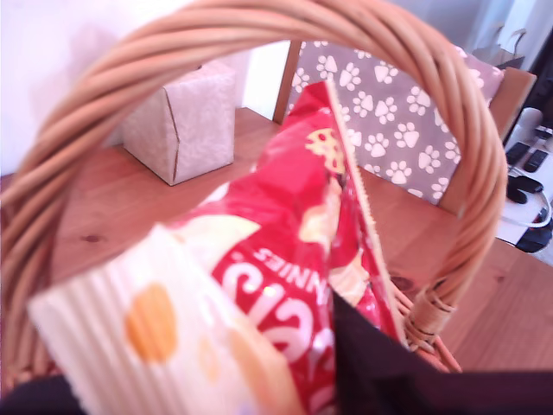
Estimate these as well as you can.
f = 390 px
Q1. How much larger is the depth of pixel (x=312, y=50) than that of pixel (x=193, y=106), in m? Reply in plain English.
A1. The front-to-back separation from pixel (x=193, y=106) back to pixel (x=312, y=50) is 0.138 m.

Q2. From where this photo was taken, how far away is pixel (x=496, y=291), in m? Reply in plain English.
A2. The distance between the camera and pixel (x=496, y=291) comes out to 0.393 m.

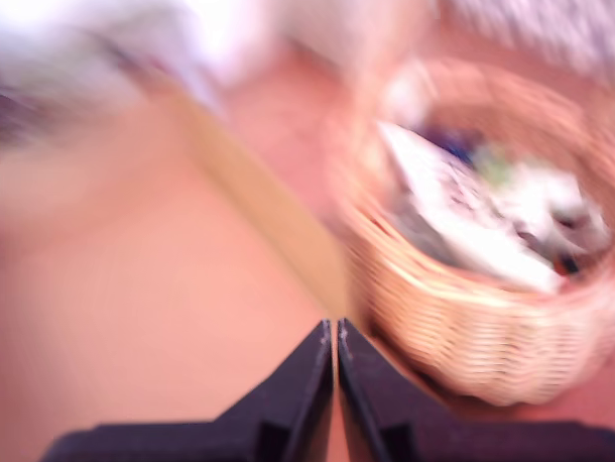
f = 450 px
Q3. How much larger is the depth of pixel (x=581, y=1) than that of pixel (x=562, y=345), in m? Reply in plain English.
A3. The front-to-back separation from pixel (x=562, y=345) back to pixel (x=581, y=1) is 0.293 m.

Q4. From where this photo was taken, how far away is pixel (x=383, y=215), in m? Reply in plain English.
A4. The distance between the camera and pixel (x=383, y=215) comes out to 0.254 m.

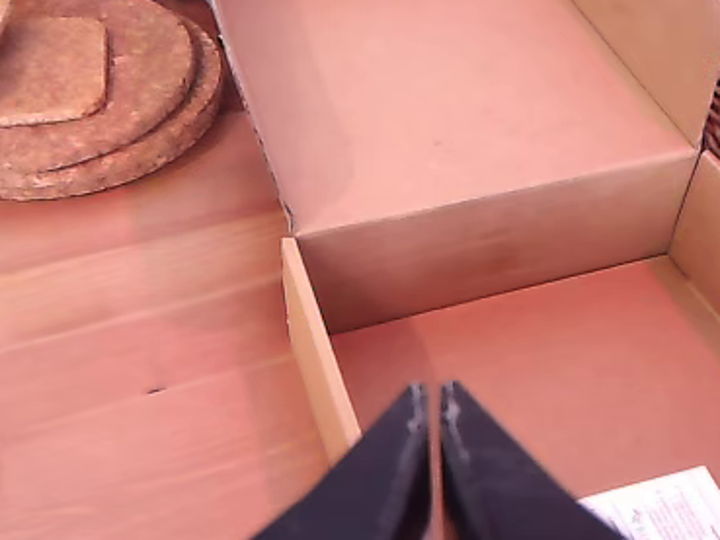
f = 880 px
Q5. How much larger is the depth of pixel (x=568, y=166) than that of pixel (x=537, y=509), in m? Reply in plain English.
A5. The front-to-back separation from pixel (x=537, y=509) back to pixel (x=568, y=166) is 0.290 m.

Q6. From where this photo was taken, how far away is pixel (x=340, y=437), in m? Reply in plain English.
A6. The distance between the camera and pixel (x=340, y=437) comes out to 0.296 m.

